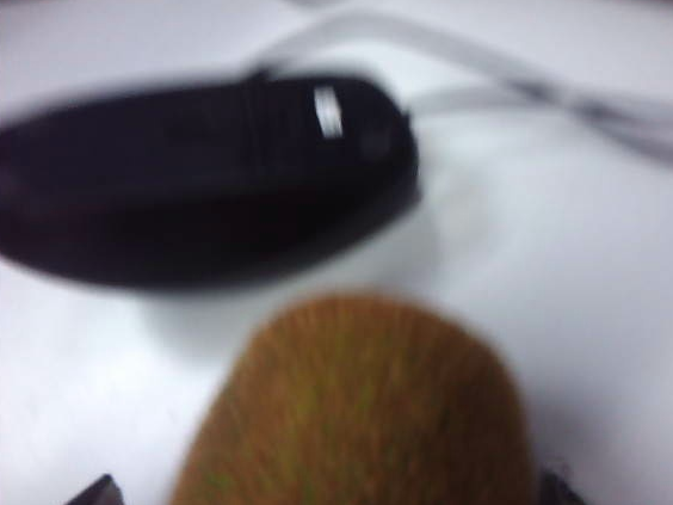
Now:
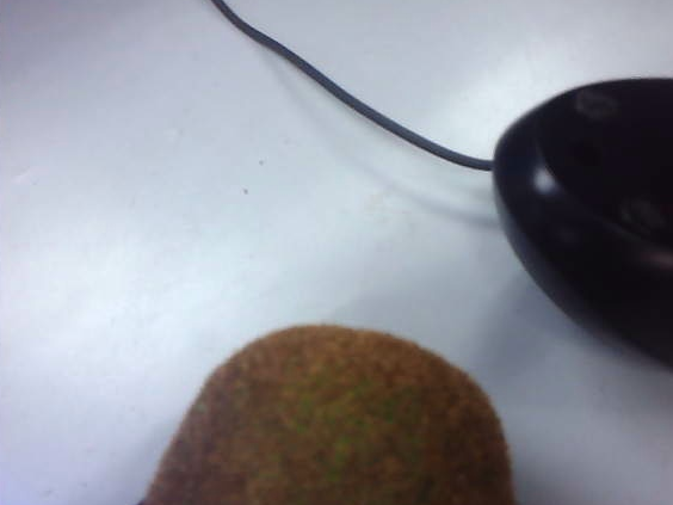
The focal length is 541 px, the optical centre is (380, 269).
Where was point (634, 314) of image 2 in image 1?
[30, 246]
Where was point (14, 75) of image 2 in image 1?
out of view
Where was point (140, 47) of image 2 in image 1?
out of view
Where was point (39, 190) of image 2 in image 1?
out of view
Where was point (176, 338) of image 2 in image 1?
out of view
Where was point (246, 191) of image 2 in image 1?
out of view
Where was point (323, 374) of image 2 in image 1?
moved
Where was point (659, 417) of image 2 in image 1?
[179, 331]
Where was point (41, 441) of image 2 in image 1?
out of view
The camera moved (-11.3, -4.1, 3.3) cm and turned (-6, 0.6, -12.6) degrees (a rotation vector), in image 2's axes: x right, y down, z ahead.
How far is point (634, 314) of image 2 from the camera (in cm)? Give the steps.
Match in image 1: (30, 246)
Lens distortion: small
Corrected for the turn = (30, 246) rotated by (6, -0.6, 12.6) degrees = (36, 110)
Disparity in x = 36 - 634 = -598 px
Pixels from centre = 36 - 380 = -344 px
Depth = (focal length * move right - pixels from centre * move ahead) / disparity = (541 * (-11.3) - (-344) * 3.3) / (-598) = (-6113.3 - (-1135.2)) / (-598) = -4978.1 / (-598) = 8.3 cm
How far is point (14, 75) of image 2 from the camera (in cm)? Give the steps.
Match in image 1: out of view, so can't triangulate
Depth ~ 18.1 cm
